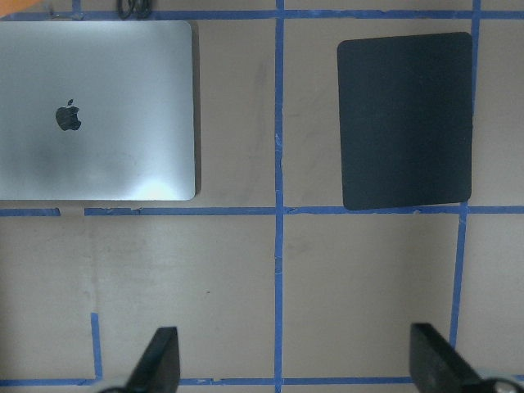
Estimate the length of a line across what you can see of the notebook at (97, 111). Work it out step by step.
True size ≈ 21.4 cm
Edge pixels: (97, 21), (97, 199)
Size in pixels = 199 − 21 = 178 px
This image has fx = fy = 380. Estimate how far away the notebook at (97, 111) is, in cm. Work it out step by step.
Distance = focal length × true size / size in pixels = 380 × 21.4 / 178 = 45.7 cm
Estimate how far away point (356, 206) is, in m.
0.487
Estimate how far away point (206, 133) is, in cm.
47.3
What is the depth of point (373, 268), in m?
0.500
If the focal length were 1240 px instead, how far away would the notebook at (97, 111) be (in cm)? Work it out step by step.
Distance = focal length × true size / size in pixels = 1240 × 21.4 / 178 = 149.1 cm
